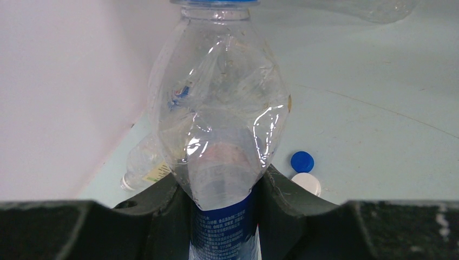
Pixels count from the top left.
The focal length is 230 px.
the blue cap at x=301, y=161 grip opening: 1.2 inches
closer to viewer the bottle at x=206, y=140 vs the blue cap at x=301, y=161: The bottle
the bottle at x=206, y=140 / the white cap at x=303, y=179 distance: 10.0 inches
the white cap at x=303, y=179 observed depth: 12.2 inches
